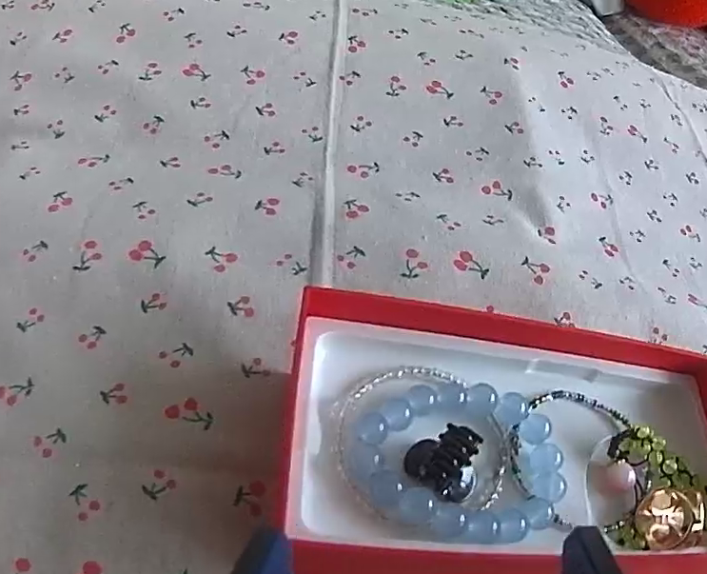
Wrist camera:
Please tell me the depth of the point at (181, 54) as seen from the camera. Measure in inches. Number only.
13.4
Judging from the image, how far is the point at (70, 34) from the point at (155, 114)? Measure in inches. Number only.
4.1
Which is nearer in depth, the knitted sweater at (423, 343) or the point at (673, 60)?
no knitted sweater in this image
